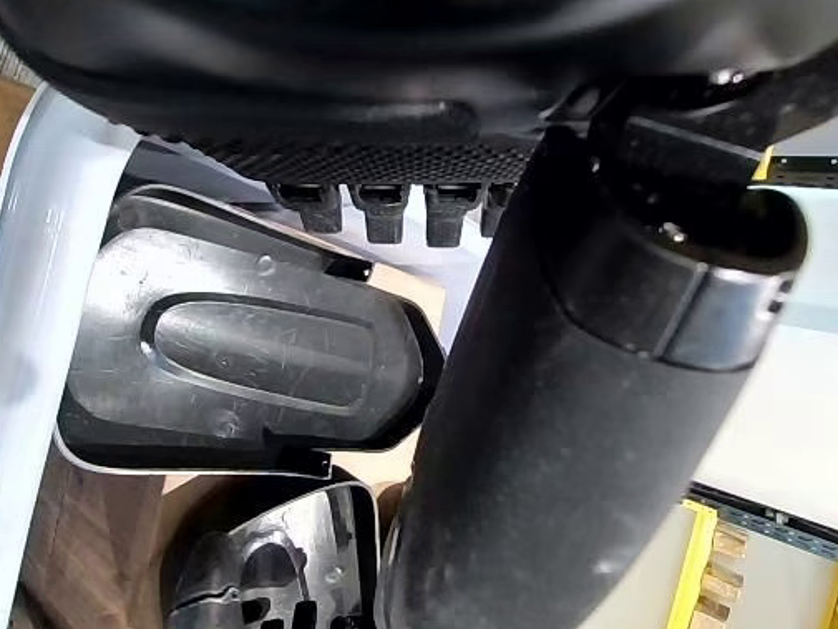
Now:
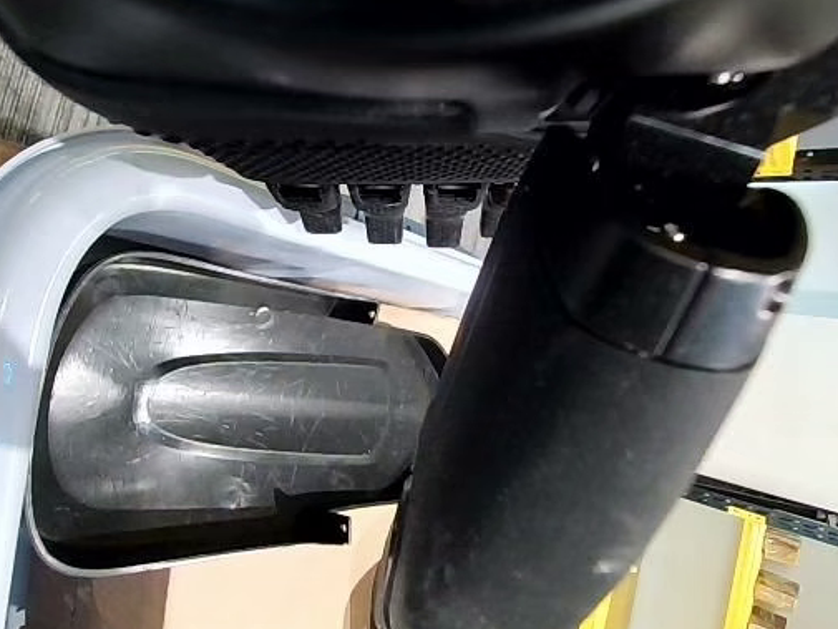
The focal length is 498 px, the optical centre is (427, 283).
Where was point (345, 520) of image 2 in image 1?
[326, 457]
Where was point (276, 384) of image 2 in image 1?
[271, 329]
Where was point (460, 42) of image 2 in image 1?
on the gripper
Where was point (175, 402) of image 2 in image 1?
[179, 333]
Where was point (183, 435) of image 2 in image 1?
[183, 364]
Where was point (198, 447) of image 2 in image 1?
[196, 377]
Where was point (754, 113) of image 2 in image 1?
on the gripper
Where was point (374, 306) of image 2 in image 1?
[368, 265]
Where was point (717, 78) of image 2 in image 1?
on the gripper
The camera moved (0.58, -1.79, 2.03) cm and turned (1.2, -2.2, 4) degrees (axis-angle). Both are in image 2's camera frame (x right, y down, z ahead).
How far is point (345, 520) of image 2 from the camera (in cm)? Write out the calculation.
Same point in image 1: (326, 457)
Lens distortion: small
Without the rotation = (326, 457) rotated by (-1.2, 2.2, -4) degrees = (358, 474)
Shift in y = 474 - 520 = -46 px
Pixels from centre = 474 - 283 = 191 px
Depth = (focal length * move down - pixels from centre * move ahead) / shift = (498 * (-1.79) - 191 * 2.03) / (-46) = (-891.42 - 387.73) / (-46) = -1279.15 / (-46) = 27.8 cm
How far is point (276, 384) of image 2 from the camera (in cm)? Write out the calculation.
Same point in image 1: (271, 329)
Lens distortion: small
Without the rotation = (271, 329) rotated by (-1.2, 2.2, -4) degrees = (295, 349)
Shift in y = 349 - 384 = -35 px
Pixels from centre = 349 - 283 = 66 px
Depth = (focal length * move down - pixels from centre * move ahead) / shift = (498 * (-1.79) - 66 * 2.03) / (-35) = (-891.42 - 133.98) / (-35) = -1025.4 / (-35) = 29.3 cm
